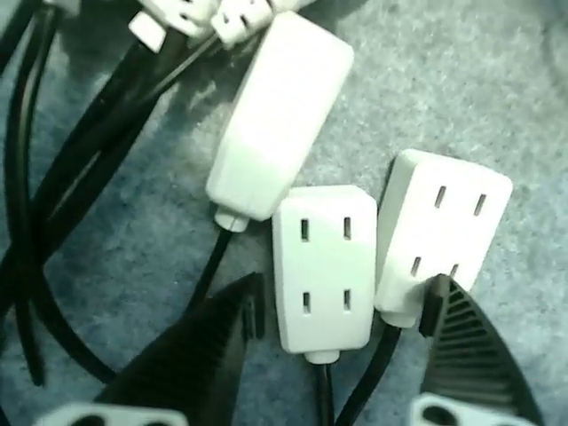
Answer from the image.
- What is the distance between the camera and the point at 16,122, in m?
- 0.094 m.
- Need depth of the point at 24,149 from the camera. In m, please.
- 0.096 m.
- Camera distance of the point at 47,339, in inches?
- 5.0 in.
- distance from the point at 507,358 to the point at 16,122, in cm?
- 12.3 cm.
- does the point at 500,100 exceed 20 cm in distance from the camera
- Nope.
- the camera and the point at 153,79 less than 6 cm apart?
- Nope.
